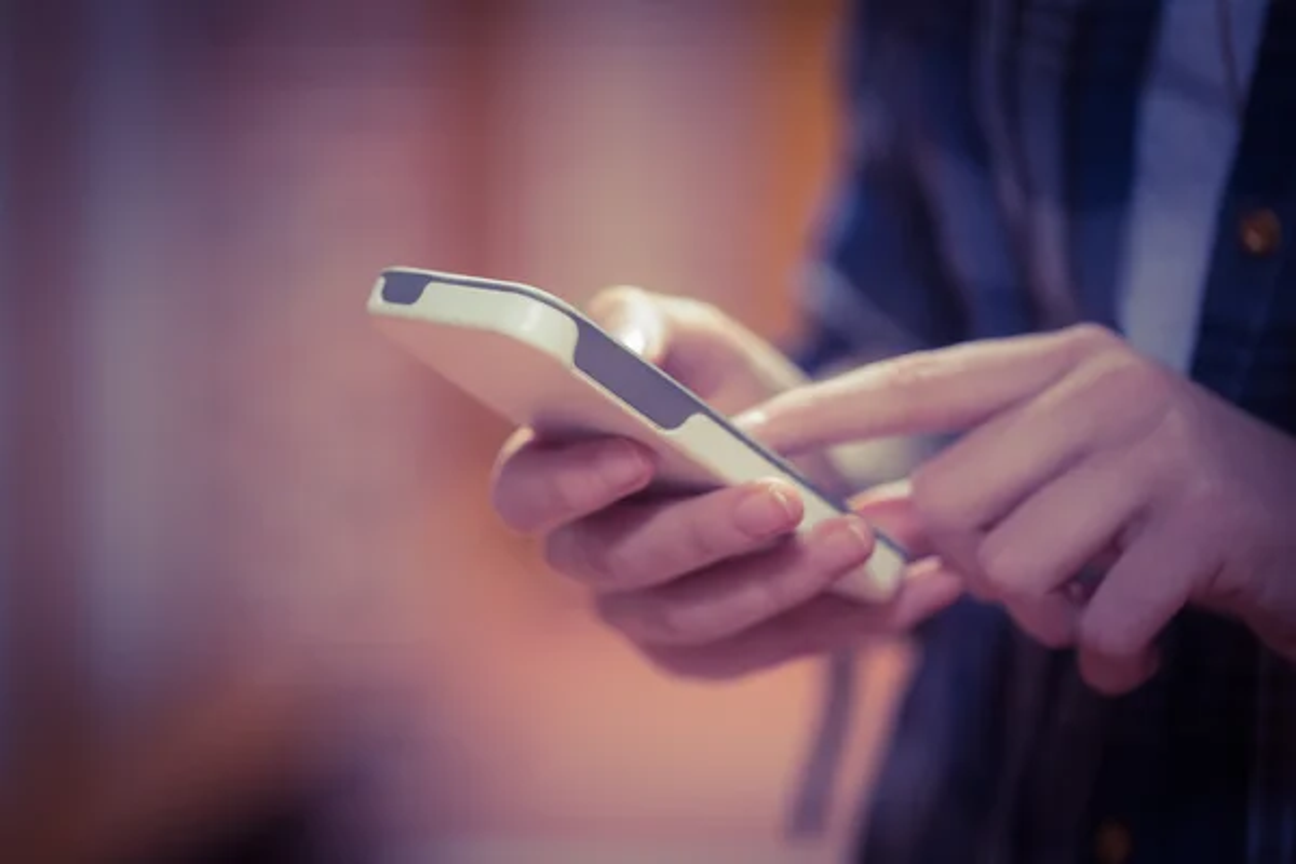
What is the distance between the camera and the white smartphone at x=590, y=389?
38.2cm

What's the depth of point x=1001, y=709 in this frame?
52.3cm

What's the depth of point x=1217, y=465 in this frame?
39.5cm

Camera-to-point x=737, y=582 range?
43.5cm

Check whether the distance from the camera to point x=1266, y=204 is below 90cm.
yes

Judging from the image, how far is point x=1266, y=204 from the white smartphone at x=590, y=389?
16.8cm

